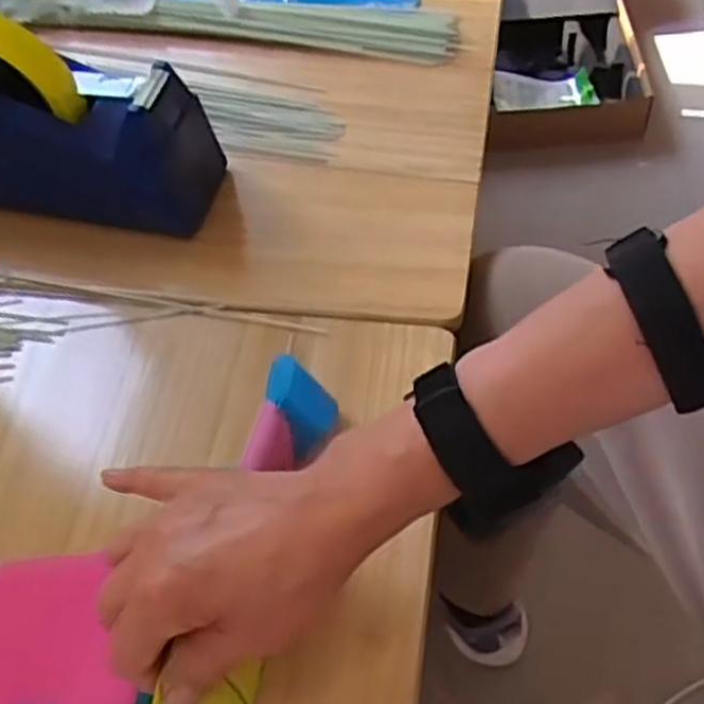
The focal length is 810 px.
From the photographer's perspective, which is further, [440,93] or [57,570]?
[440,93]

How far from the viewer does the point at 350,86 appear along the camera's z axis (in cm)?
61.9

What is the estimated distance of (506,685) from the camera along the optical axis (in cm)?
85.4

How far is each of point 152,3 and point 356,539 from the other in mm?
487

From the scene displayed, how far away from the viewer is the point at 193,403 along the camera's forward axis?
50.1 centimetres

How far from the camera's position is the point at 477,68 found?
24.19 inches

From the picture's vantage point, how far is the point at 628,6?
123.3 centimetres

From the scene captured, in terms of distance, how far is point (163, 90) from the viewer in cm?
51.3

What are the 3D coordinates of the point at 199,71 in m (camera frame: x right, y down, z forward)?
(-0.110, -0.213, 0.636)

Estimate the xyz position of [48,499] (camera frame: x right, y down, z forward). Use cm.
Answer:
(-16.3, 8.1, 47.9)

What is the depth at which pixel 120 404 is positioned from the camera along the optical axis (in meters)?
0.503

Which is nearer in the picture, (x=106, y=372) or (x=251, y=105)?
(x=106, y=372)

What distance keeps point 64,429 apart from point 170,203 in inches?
6.06

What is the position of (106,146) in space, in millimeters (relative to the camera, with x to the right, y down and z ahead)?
(-138, -119, 496)

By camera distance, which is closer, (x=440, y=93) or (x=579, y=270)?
(x=579, y=270)

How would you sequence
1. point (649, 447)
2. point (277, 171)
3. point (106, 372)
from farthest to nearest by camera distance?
point (277, 171) → point (106, 372) → point (649, 447)

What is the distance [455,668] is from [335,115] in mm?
584

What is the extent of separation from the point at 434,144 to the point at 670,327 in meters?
0.317

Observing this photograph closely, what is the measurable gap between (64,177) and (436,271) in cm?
24.0

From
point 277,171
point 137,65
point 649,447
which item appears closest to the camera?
point 649,447

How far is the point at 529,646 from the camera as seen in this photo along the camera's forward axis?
0.860m

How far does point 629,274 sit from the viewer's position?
30.3 cm

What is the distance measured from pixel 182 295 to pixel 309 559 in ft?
0.808
